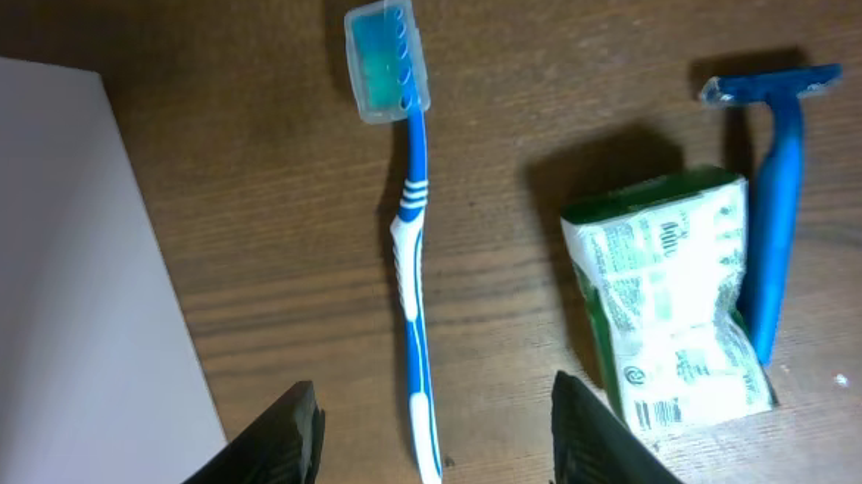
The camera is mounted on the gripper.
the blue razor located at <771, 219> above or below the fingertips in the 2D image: Above
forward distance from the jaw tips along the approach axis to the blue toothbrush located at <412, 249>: 80 millimetres
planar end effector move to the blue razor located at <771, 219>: Right by 126 millimetres, up by 6 millimetres
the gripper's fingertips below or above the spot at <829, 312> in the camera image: Below
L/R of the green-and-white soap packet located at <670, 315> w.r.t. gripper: Right
